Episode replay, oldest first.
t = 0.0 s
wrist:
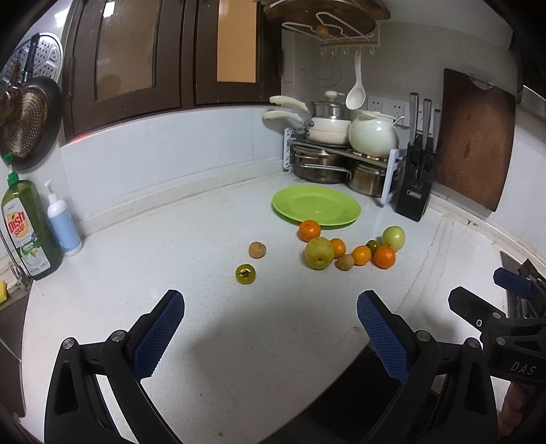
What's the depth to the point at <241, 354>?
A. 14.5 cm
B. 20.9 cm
B
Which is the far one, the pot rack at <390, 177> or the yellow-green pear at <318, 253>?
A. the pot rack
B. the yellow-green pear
A
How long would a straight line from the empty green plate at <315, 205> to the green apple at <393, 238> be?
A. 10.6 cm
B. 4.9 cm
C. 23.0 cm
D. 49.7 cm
C
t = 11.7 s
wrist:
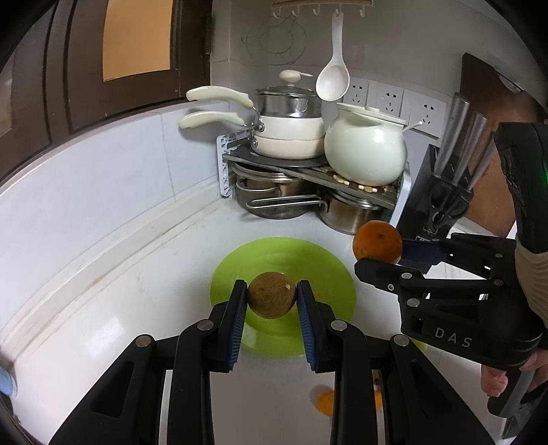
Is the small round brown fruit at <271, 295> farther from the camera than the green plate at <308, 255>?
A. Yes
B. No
B
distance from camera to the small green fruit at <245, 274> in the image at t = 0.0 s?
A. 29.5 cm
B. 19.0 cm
A
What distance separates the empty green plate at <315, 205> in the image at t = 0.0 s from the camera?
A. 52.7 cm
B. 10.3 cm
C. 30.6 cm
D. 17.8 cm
A
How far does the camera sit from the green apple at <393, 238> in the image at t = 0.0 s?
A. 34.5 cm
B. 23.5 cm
A
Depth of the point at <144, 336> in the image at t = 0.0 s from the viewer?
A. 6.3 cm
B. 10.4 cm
A
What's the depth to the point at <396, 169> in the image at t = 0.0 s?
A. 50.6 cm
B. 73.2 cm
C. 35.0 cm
A
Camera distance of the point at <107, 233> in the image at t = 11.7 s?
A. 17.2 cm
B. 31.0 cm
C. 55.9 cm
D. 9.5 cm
B
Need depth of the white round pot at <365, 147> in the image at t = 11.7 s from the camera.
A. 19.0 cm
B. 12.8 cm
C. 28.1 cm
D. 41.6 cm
C
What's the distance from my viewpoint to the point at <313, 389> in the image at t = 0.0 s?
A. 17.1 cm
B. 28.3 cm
A
